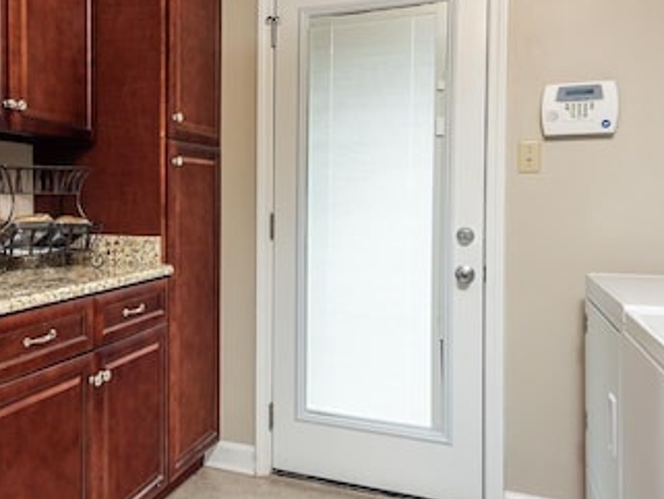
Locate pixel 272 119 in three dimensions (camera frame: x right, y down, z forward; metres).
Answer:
(-0.26, -0.55, 2.62)

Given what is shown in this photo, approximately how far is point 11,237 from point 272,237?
1060mm

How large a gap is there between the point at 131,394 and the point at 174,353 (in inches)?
12.3

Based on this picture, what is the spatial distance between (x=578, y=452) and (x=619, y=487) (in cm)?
85

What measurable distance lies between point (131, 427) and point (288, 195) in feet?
3.70

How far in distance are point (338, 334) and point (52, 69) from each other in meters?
1.50

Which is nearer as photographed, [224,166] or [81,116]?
[81,116]

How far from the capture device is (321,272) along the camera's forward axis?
262 centimetres

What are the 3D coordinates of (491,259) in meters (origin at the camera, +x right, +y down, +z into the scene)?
(0.57, 0.04, 2.42)

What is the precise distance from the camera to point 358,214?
2565mm

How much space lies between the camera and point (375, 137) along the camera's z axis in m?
2.53

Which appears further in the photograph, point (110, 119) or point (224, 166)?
point (224, 166)

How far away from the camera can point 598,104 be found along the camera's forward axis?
2.30m

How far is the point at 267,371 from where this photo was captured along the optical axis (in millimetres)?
2662

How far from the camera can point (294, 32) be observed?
258 cm

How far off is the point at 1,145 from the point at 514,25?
194 cm

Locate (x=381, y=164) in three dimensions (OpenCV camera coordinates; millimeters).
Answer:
(181, -334, 2528)

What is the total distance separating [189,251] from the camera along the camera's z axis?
2448mm

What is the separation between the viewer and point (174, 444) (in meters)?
2.34

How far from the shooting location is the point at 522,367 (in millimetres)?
2416
